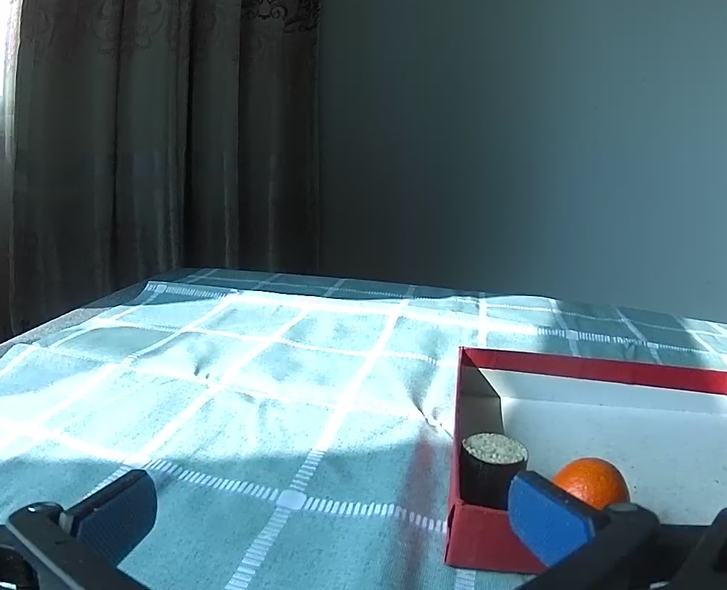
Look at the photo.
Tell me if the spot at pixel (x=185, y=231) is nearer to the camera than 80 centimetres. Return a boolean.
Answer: false
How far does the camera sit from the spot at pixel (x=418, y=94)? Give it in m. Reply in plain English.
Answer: From the viewpoint of this photo, the spot at pixel (x=418, y=94) is 1.243 metres away.
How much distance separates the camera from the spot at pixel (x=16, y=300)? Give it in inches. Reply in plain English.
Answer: From the viewpoint of this photo, the spot at pixel (x=16, y=300) is 27.1 inches away.
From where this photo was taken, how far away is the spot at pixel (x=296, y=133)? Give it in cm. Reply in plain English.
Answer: The spot at pixel (x=296, y=133) is at a depth of 133.6 centimetres.
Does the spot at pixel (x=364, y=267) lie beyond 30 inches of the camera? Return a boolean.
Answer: true
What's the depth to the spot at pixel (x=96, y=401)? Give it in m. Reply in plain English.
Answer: The spot at pixel (x=96, y=401) lies at roughly 0.327 metres from the camera.
